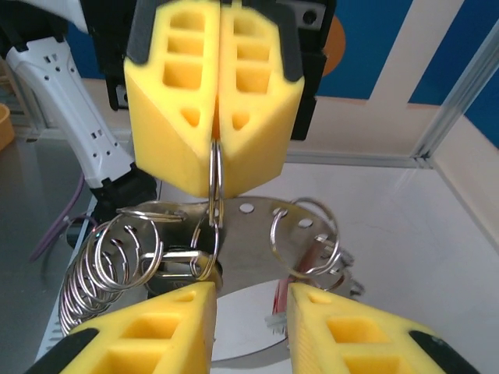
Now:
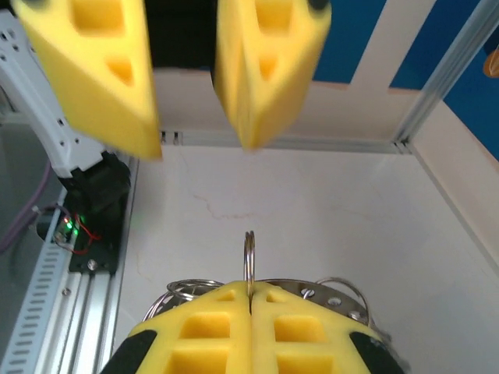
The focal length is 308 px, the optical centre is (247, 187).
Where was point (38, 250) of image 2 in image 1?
[68, 258]
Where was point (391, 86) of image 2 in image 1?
[410, 102]
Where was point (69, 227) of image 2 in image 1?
[96, 236]
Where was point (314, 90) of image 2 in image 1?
[332, 106]
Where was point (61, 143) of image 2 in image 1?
[94, 155]
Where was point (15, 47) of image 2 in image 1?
[57, 69]
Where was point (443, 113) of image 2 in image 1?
[464, 127]
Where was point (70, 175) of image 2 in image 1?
[101, 185]
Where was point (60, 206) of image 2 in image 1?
[88, 217]
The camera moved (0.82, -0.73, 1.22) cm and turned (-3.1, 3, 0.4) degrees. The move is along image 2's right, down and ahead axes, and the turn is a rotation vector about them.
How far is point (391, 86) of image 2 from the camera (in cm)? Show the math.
Same point in image 1: (410, 102)
Lens distortion: small
Corrected for the turn = (410, 102) rotated by (3.1, -3, -0.4) degrees = (392, 85)
Parallax in x = 392 - 391 = 1 px, too small to triangulate
Depth by eye: about 77.8 cm
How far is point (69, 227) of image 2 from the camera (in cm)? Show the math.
Same point in image 1: (96, 236)
Lens distortion: small
Corrected for the turn = (96, 236) rotated by (3.1, -3, -0.4) degrees = (77, 221)
Parallax in x = 77 - 69 = 8 px, too small to triangulate
Depth by eye: about 50.1 cm
